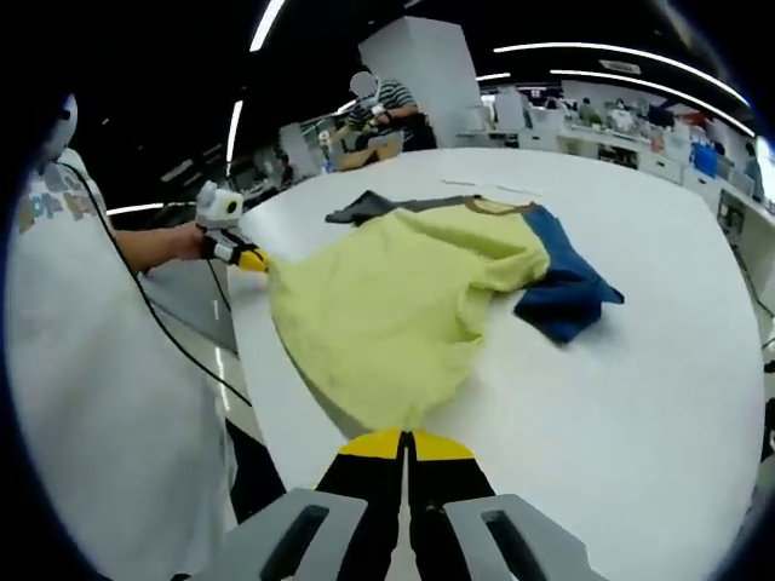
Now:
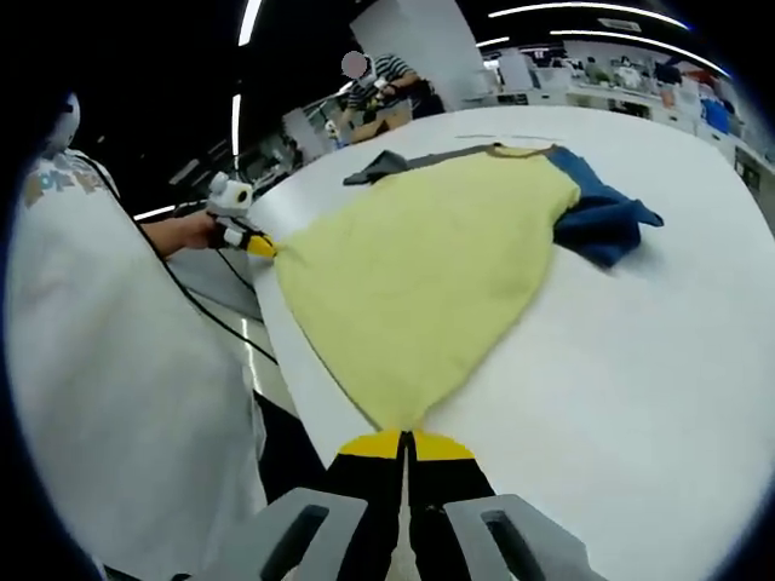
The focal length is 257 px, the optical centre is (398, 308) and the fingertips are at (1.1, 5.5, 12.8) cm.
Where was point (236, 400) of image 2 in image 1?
[211, 429]
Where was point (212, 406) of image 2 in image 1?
[190, 433]
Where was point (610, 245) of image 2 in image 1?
[569, 323]
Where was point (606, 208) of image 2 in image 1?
[570, 286]
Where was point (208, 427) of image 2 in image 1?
[186, 454]
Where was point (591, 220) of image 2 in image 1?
[553, 299]
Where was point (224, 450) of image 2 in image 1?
[200, 477]
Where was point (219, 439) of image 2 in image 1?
[196, 466]
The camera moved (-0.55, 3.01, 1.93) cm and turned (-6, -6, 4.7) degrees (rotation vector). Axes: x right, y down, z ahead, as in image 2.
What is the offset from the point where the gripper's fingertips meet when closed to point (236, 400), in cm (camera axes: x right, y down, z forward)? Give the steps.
Same point in image 1: (211, 429)
Lens distortion: too large to triangulate
Estimated depth ≈ 21.8 cm
Right of the camera ≈ -17.1 cm
Down from the camera ≈ 9.7 cm
From the fingertips = (right, down, depth) - fingertips = (-17.1, 9.7, 21.8) - (1.1, 5.5, 12.8) = (-18.2, 4.2, 9.0) cm
Between the fingers? no
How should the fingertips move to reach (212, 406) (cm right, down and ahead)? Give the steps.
Same point in image 1: (190, 433)
Lens distortion: too large to triangulate
Estimated depth ≈ 17.4 cm
Right of the camera ≈ -16.8 cm
Down from the camera ≈ 8.8 cm
From the fingertips = (right, down, depth) - fingertips = (-16.8, 8.8, 17.4) - (1.1, 5.5, 12.8) = (-17.9, 3.3, 4.6) cm
Between the fingers? no
